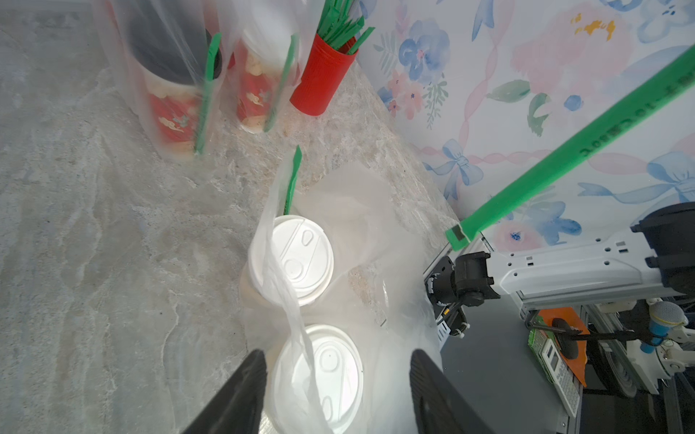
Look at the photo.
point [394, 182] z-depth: 25.3 inches.
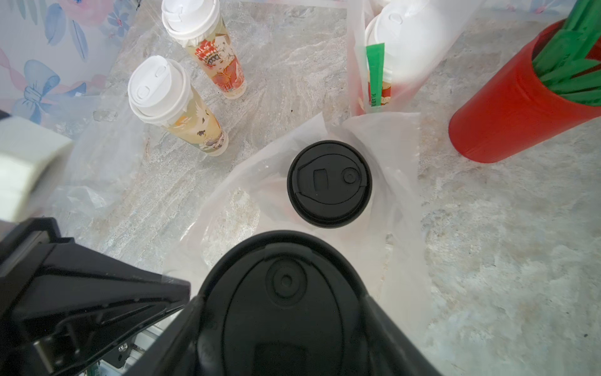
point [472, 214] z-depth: 13.7 inches.
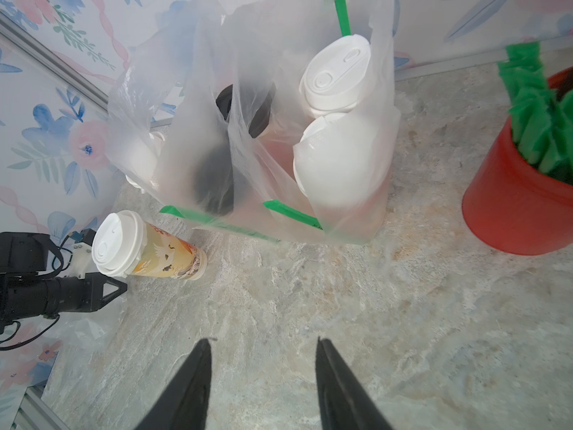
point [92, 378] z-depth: 18.8 inches.
